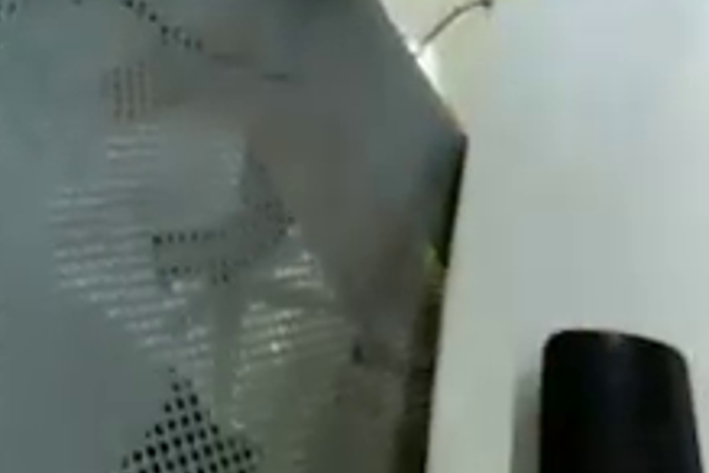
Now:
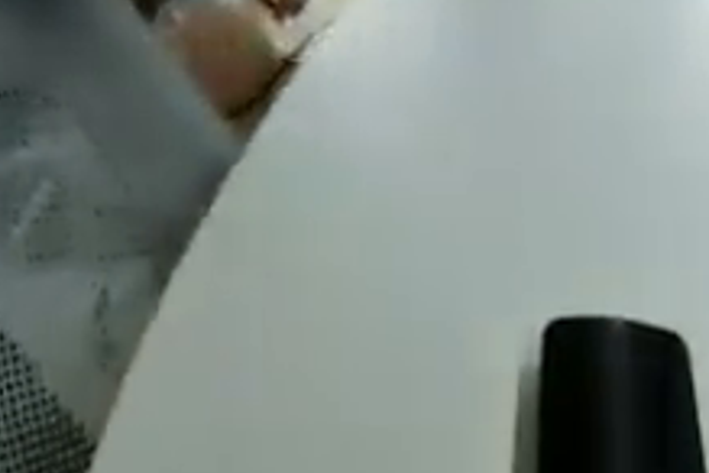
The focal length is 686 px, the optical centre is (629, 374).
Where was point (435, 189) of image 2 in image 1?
[695, 164]
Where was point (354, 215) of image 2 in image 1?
[629, 182]
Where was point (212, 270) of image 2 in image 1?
[495, 225]
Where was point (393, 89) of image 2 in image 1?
[598, 82]
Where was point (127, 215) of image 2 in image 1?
[382, 171]
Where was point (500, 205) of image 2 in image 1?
out of view
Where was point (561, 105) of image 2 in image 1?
out of view
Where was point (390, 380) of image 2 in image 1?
out of view
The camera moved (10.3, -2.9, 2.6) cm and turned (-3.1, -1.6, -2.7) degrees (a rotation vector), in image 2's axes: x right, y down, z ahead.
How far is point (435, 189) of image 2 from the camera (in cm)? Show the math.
Match in image 1: (695, 164)
Lens distortion: too large to triangulate
Depth ≈ 22.3 cm
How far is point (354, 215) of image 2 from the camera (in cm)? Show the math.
Match in image 1: (629, 182)
Lens distortion: too large to triangulate
Depth ≈ 21.4 cm
